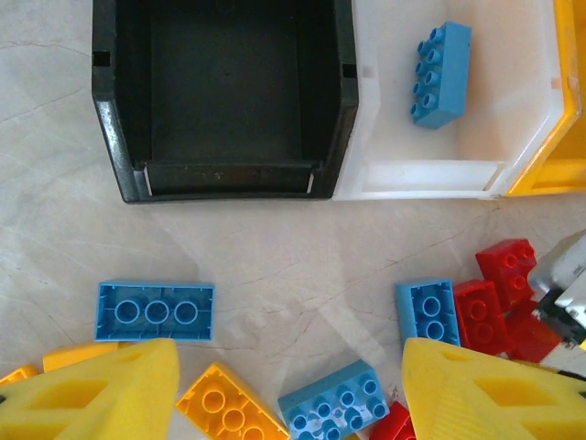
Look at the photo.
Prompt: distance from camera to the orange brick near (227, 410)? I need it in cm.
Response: 20.6 centimeters

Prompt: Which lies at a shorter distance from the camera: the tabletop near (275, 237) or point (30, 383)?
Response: Point (30, 383)

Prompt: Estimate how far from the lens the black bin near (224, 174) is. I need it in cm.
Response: 19.9 centimeters

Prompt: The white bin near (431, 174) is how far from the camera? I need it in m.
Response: 0.222 meters

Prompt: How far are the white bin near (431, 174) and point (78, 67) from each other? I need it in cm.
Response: 23.2 centimeters

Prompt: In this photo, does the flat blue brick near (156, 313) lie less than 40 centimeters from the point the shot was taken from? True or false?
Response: True

